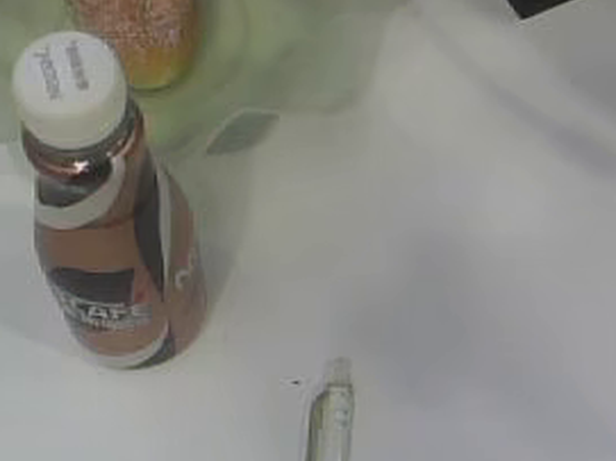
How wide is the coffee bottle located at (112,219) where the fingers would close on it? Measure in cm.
approximately 4.8 cm

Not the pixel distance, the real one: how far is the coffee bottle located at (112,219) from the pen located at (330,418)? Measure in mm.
approximately 128 mm

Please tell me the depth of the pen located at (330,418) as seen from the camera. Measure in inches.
approximately 17.0 in

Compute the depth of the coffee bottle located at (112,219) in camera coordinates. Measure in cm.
approximately 36.0 cm

